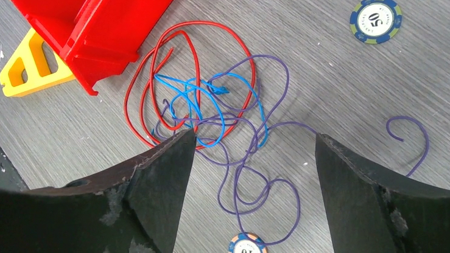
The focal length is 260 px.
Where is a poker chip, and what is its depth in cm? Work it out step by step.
Location: (376, 16)
Opposite edges: (357, 38), (394, 1)
Size in pixels = sqrt((394 - 357)**2 + (38 - 1)**2) = 52 px
Actual size ~ 4.1 cm
Distance from the camera = focal length * actual size / size in pixels = 260 * 4.1 / 52 = 20.5 cm
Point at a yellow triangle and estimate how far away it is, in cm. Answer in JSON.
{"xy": [27, 61], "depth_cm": 33.1}
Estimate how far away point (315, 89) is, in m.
0.24
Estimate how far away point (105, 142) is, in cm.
31.2
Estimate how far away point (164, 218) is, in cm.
10.5
